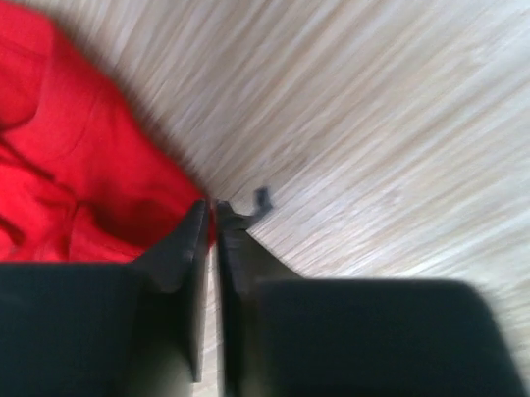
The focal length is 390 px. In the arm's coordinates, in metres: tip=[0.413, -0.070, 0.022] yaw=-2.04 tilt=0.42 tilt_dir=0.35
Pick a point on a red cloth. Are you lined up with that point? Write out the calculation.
Red cloth: pixel (29, 163)
Where the gripper would land: (217, 198)
Gap right in the picture ≈ -0.080 m
Gap up in the picture ≈ 0.008 m
Picture right, in the arm's axes = (cos(yaw), sin(yaw)) = (cos(-2.04), sin(-2.04)) = (-0.452, -0.892)
Picture up, in the arm's axes = (-sin(yaw), cos(yaw)) = (0.892, -0.452)
Move = gap right · picture right + gap up · picture up = -0.080 · (-0.452, -0.892) + 0.008 · (0.892, -0.452) = (0.043, 0.068) m
Goal = tip + move = (0.413, -0.070) + (0.043, 0.068) = (0.456, -0.002) m
Distance to move = √(0.043² + 0.068²) = 0.080 m
Lined up (within 0.02 m)? 0.080 ≥ 0.02, so no
